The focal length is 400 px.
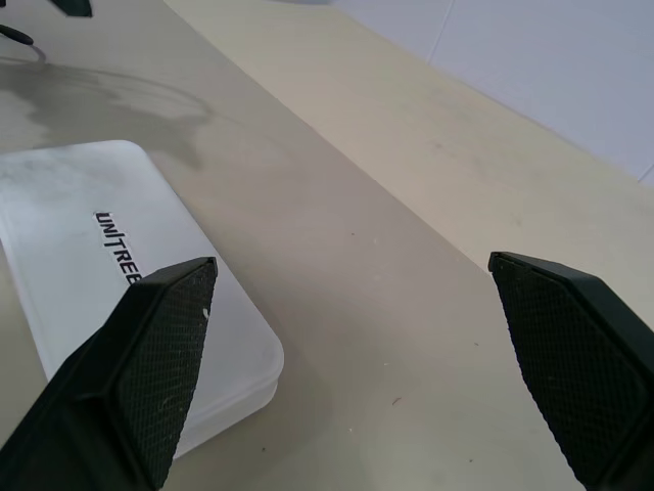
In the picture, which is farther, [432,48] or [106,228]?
[432,48]

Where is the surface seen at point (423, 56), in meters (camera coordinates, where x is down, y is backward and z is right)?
(-0.351, -0.747, 0.190)

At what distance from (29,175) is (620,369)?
26.8 centimetres

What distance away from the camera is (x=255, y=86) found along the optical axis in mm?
467

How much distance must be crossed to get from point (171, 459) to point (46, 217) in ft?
0.581

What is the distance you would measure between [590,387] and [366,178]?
1.065 feet

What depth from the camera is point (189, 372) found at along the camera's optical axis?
0.083 m

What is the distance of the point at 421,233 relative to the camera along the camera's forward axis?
1.104 feet

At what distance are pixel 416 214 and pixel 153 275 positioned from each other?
0.993ft

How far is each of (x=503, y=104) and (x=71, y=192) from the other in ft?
2.216

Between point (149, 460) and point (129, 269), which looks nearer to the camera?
point (149, 460)

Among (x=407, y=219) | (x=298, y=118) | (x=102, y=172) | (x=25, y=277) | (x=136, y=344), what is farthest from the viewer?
(x=298, y=118)

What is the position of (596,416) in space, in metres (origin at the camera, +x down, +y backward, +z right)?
(0.028, -0.065, 0.045)

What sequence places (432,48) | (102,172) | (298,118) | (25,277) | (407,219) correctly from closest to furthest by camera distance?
(25,277) < (102,172) < (407,219) < (298,118) < (432,48)

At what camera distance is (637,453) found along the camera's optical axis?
5.8 cm

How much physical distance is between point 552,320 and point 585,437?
20 millimetres

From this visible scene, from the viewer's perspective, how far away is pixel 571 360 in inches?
2.79

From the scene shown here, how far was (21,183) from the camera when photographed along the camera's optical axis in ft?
0.702

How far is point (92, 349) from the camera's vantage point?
0.061 metres

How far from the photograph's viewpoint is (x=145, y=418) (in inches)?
2.52

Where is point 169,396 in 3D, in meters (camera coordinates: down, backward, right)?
(0.027, -0.072, -0.027)

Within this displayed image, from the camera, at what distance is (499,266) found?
0.326 feet

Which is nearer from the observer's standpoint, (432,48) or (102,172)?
(102,172)
